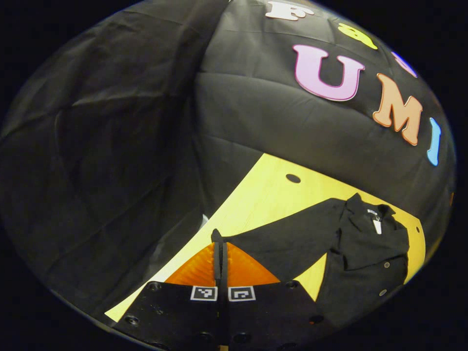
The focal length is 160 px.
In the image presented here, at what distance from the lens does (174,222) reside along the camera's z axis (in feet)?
2.292

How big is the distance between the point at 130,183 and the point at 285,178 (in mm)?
485

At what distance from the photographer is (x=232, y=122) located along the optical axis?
648 mm

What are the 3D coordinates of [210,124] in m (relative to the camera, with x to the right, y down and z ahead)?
(-0.109, -0.275, 0.691)

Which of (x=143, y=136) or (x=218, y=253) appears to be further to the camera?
(x=143, y=136)

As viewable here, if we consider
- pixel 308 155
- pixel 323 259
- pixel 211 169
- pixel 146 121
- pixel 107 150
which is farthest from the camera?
pixel 211 169

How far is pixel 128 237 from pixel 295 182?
622 mm

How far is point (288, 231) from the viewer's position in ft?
0.859

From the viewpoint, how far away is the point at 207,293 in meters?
0.059

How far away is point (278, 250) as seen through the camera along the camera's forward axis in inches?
8.68

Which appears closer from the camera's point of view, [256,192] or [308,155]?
[256,192]

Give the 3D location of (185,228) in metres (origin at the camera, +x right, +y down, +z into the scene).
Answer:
(-0.267, 0.339, 0.794)

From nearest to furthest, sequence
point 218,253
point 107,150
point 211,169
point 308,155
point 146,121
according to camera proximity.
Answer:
1. point 218,253
2. point 107,150
3. point 146,121
4. point 308,155
5. point 211,169

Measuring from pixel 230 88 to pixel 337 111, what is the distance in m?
0.450

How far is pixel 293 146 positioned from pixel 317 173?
15.9cm

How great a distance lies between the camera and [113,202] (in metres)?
0.355

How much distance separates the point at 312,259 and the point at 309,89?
0.614 metres

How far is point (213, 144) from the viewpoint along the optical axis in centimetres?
74.6

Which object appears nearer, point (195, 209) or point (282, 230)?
point (282, 230)

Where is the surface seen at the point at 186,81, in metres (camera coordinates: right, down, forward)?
(-0.181, -0.428, 0.491)

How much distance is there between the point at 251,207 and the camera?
30.3cm

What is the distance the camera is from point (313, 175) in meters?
0.533

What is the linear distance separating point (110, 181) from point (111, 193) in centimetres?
4.5
